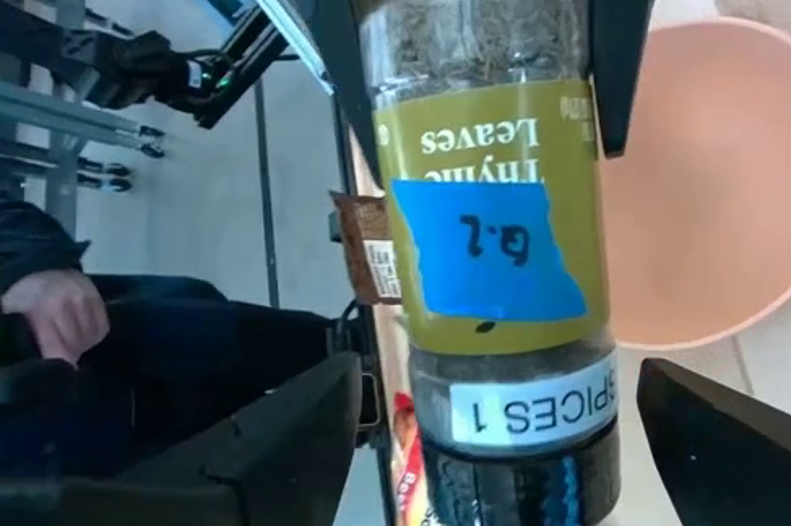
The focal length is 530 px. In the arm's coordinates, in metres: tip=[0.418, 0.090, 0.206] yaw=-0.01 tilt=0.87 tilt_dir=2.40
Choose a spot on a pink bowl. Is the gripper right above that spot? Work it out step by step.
Pink bowl: pixel (747, 187)
Where the gripper would land: (504, 377)
Gap right in the image ≈ 0.010 m
Gap up in the image ≈ 0.097 m
Image right, in the arm's axes = (cos(yaw), sin(yaw)) = (cos(-0.01), sin(-0.01)) = (1.000, -0.010)
Image up, in the arm's axes = (-sin(yaw), cos(yaw)) = (0.010, 1.000)
Move = gap right * image right + gap up * image up = 0.010 * (1.000, -0.010) + 0.097 * (0.010, 1.000) = (0.011, 0.097) m
New position = tip + move = (0.418, 0.090) + (0.011, 0.097) = (0.429, 0.187) m
Distance to move = sqrt(0.011^2 + 0.097^2) = 0.098 m
Lined up (within 0.02 m)? 0.098 >= 0.02, so no
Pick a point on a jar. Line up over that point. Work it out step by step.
Jar: pixel (492, 237)
Where the gripper would land: (504, 377)
Gap right in the image ≈ 0.013 m, after correcting for the viewing angle (in raw pixels, the point is left of the landing spot)
Gap up in the image ≈ 0.023 m
Image right, in the arm's axes = (cos(yaw), sin(yaw)) = (cos(-0.01), sin(-0.01)) = (1.000, -0.010)
Image up, in the arm's axes = (-sin(yaw), cos(yaw)) = (0.010, 1.000)
Move = gap right * image right + gap up * image up = 0.013 * (1.000, -0.010) + 0.023 * (0.010, 1.000) = (0.013, 0.023) m
New position = tip + move = (0.418, 0.090) + (0.013, 0.023) = (0.431, 0.113) m
Distance to move = sqrt(0.013^2 + 0.023^2) = 0.026 m
Lined up before the move (within 0.02 m)? 0.026 >= 0.02, so no
